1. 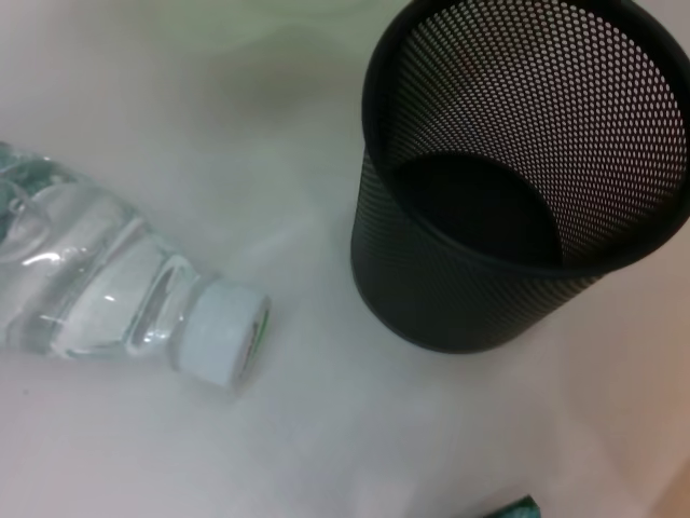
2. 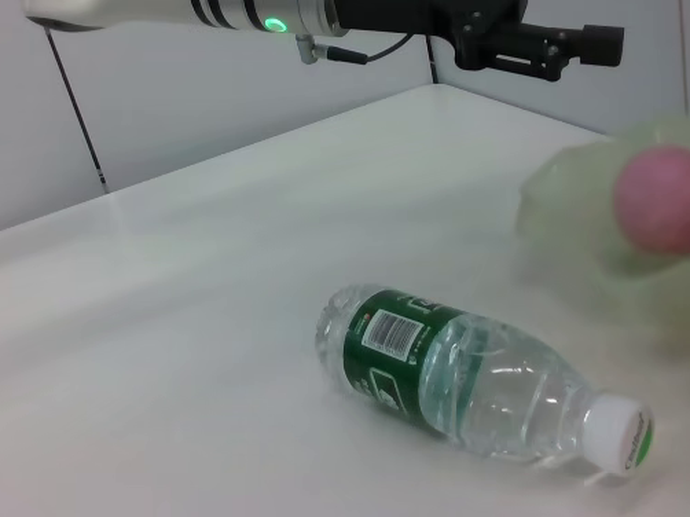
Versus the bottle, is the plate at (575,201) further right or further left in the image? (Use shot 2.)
right
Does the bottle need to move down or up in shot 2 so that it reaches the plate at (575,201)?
up
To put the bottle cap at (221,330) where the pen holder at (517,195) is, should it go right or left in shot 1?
right
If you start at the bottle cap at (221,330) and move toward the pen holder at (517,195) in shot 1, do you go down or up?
up
